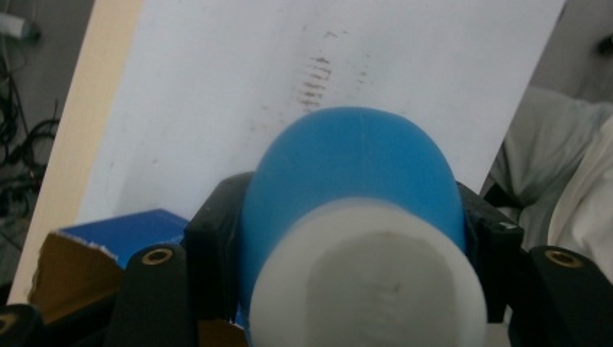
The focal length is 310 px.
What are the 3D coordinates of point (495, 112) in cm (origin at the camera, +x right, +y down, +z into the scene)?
(22.4, -7.4, 37.2)

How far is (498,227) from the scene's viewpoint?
0.07 metres

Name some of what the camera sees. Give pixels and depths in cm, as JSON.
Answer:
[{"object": "white cap", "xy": [369, 284], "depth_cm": 5.5}]

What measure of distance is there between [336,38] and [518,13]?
0.21 m

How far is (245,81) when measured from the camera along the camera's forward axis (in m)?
0.41

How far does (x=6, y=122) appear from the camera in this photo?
1.19m

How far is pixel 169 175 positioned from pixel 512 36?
46.7cm

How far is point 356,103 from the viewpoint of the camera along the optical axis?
1.290ft

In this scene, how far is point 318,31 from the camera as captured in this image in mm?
395

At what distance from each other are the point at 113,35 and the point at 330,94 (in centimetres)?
32.0

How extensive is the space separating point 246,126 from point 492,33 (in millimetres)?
319

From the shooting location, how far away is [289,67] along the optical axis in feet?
1.32

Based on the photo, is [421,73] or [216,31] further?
[216,31]

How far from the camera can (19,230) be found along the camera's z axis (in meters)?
1.22

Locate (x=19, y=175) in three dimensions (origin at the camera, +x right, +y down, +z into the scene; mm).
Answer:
(-1110, 7, 1203)

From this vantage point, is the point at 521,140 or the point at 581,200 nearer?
the point at 581,200

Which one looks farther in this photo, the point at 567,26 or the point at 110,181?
the point at 567,26

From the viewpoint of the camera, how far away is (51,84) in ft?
3.80
